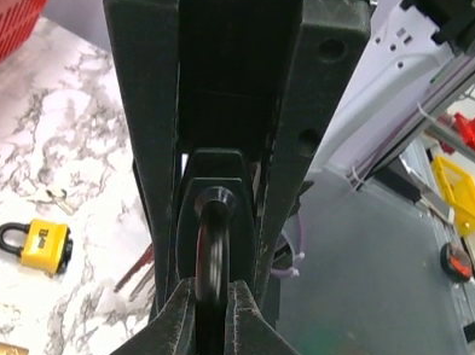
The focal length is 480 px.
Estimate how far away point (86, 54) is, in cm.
69.8
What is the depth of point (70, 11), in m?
0.737
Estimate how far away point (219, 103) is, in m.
0.181
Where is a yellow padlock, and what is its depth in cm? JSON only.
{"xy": [47, 248], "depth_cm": 44.6}
